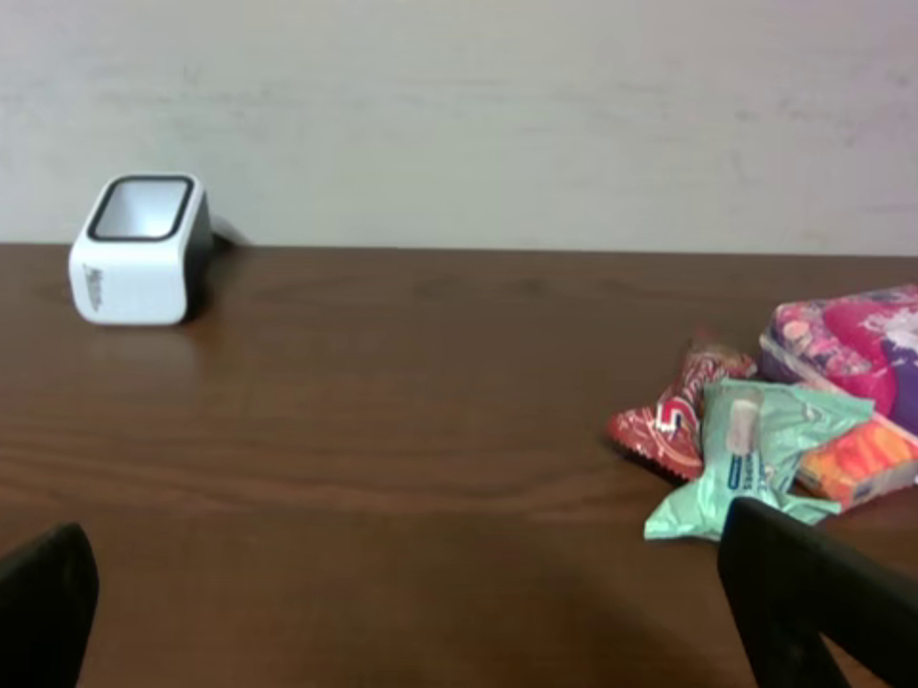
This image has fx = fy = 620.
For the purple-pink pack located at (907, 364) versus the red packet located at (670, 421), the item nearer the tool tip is the red packet.
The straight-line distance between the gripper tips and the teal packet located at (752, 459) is 0.273 m.
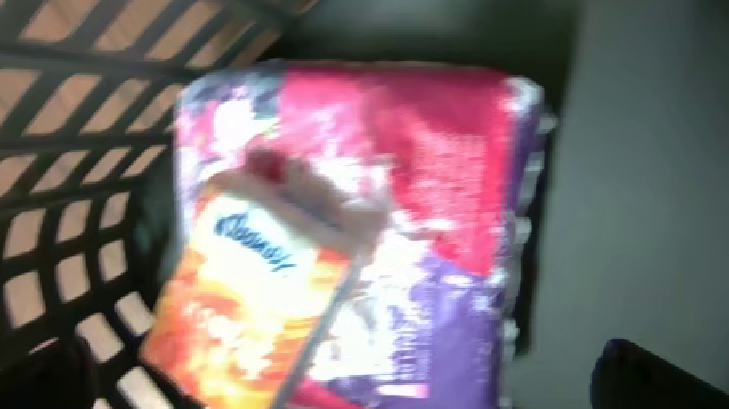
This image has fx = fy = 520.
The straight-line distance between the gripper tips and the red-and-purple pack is 0.084 m.
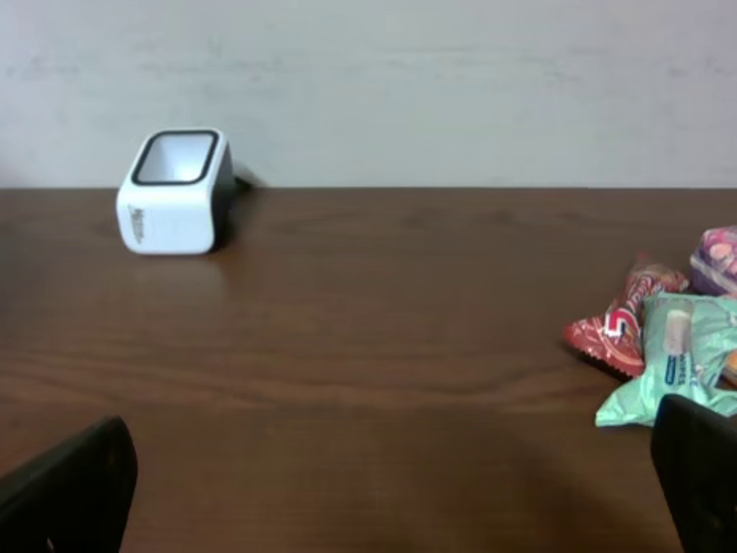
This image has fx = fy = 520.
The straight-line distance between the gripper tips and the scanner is 0.422 m.
